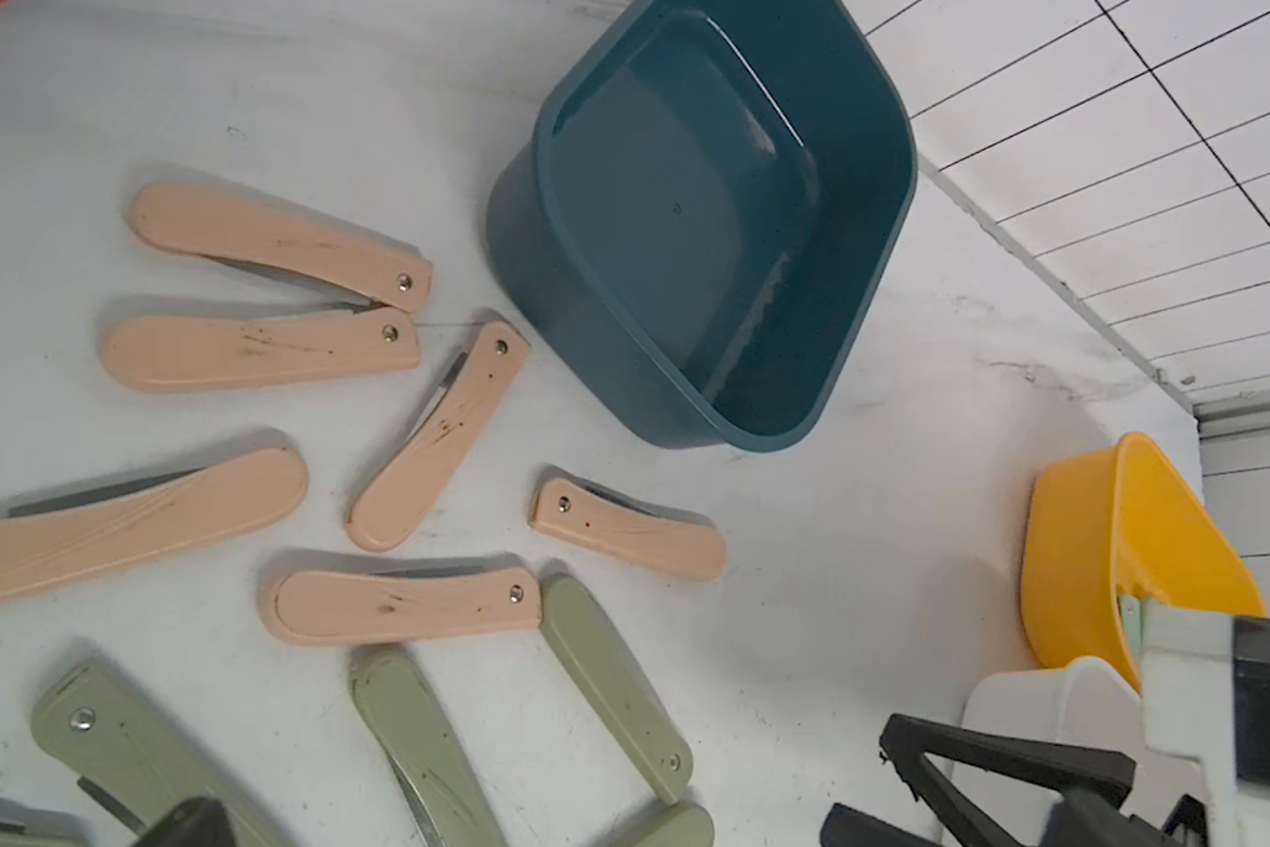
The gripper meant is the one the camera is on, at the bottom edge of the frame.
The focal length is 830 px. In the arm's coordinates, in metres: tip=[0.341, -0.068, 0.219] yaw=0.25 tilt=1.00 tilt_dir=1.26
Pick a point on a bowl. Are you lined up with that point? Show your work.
Bowl: pixel (695, 212)
Spot straight below the gripper: (184, 733)
Offset right in the image ≈ 0.205 m
Offset up in the image ≈ 0.219 m
Image right, in the arm's axes = (cos(yaw), sin(yaw)) = (cos(0.25), sin(0.25)) = (0.969, 0.247)
Image up, in the arm's axes = (-sin(yaw), cos(yaw)) = (-0.247, 0.969)
Move = offset right × image right + offset up × image up = 0.205 × (0.969, 0.247) + 0.219 × (-0.247, 0.969) = (0.145, 0.263) m
Target = tip + move = (0.341, -0.068) + (0.145, 0.263) = (0.486, 0.195) m
Length of the move = √(0.145² + 0.263²) = 0.300 m
Lined up (within 0.02 m)? 0.300 ≥ 0.02, so no
